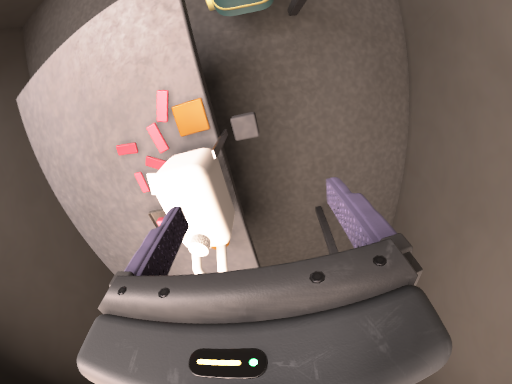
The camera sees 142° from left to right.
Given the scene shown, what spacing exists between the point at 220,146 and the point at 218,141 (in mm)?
16

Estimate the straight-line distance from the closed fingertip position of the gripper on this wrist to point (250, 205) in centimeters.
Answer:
169.8

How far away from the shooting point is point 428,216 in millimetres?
1284

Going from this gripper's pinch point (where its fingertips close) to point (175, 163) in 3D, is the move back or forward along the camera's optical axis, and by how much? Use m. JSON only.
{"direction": "forward", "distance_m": 0.524}

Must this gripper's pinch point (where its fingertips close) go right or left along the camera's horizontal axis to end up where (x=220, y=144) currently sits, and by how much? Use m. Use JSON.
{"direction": "left", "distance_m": 0.104}

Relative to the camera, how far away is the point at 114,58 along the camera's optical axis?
57.7 cm

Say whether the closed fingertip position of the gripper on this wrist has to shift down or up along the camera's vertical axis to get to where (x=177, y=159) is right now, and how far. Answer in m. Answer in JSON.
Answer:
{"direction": "up", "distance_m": 0.128}

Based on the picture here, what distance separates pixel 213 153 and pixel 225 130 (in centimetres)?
19.6

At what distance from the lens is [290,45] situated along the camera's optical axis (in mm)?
1133

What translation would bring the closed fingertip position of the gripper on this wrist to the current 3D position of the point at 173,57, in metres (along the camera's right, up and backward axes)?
(-0.302, 0.505, -0.452)

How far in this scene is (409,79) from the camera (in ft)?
3.79

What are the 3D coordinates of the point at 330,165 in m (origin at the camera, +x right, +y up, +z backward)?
(0.615, 0.219, -1.615)

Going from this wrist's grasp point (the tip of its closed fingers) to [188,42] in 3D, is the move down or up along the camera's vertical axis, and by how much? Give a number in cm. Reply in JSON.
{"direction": "up", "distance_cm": 54.6}

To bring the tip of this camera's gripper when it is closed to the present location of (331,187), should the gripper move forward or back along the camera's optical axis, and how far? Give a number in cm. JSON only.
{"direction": "back", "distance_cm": 2.0}

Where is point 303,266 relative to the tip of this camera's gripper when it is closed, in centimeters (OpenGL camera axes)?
(1.7, -1.4, 9.2)

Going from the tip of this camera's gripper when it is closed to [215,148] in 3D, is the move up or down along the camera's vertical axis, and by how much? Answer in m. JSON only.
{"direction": "up", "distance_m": 0.126}

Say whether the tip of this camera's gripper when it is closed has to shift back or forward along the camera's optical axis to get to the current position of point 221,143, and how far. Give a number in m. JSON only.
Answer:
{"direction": "forward", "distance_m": 0.458}

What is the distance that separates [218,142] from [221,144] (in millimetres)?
28

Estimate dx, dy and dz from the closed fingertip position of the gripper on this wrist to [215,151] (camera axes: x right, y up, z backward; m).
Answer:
(-0.106, 0.117, -0.382)

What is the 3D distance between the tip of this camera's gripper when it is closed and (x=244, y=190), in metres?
1.61
